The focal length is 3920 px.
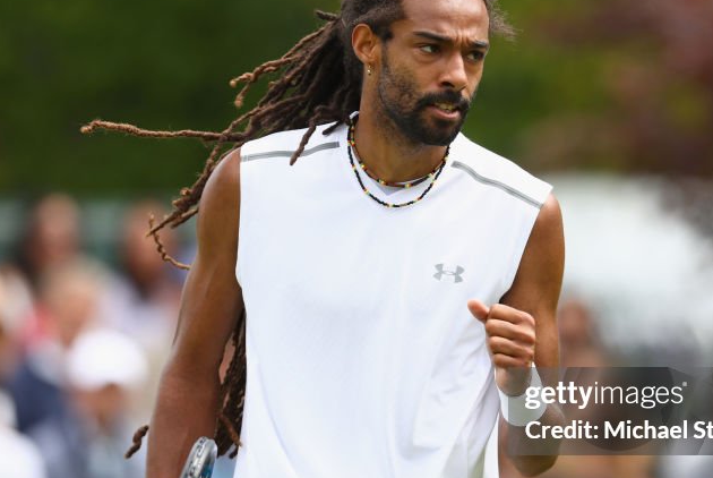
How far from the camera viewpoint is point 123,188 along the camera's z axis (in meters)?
41.8

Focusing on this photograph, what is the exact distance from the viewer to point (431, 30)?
7.96 metres

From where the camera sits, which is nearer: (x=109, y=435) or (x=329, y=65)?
(x=329, y=65)

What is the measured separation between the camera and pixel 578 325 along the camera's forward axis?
17113mm

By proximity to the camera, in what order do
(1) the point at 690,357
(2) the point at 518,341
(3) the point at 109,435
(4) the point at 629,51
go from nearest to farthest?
(2) the point at 518,341
(3) the point at 109,435
(1) the point at 690,357
(4) the point at 629,51

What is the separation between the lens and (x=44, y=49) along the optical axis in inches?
1684

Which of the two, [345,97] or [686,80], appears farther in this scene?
[686,80]

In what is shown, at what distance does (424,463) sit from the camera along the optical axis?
792cm

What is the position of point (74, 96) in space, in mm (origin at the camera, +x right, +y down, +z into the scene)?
(-3026, -1522, 42082)

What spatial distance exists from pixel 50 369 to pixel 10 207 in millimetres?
16189

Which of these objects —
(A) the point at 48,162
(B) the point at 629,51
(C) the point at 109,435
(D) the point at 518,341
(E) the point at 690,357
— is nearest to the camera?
(D) the point at 518,341

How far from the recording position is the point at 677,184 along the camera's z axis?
84.5 feet

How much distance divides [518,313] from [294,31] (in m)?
34.3

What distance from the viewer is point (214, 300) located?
27.7 feet

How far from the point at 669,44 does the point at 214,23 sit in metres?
17.9

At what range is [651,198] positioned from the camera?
27283 mm

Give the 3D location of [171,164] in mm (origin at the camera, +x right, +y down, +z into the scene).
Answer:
(-1973, -790, 41845)

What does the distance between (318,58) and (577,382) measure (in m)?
0.97

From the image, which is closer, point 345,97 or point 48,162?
point 345,97

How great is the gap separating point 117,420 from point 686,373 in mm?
7286

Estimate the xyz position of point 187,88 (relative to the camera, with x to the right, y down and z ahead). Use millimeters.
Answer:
(-1843, -1633, 42759)

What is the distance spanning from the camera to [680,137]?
26.4 meters

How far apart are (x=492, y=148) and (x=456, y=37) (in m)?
30.8
